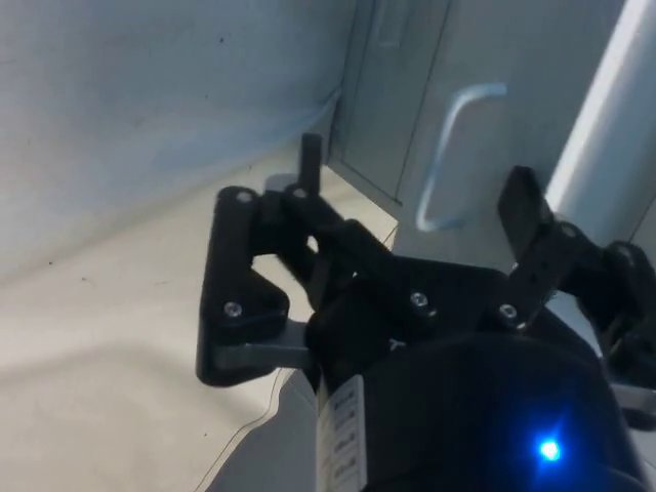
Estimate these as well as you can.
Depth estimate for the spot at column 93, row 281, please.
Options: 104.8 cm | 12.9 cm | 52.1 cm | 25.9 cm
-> 52.1 cm
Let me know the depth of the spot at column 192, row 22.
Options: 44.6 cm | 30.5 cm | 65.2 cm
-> 44.6 cm
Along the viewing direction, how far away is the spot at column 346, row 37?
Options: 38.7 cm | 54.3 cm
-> 54.3 cm
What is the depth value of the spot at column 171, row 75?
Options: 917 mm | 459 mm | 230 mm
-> 459 mm
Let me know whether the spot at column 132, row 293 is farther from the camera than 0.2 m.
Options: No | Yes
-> Yes
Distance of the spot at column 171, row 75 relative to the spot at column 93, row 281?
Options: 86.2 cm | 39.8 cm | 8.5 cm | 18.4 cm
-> 18.4 cm
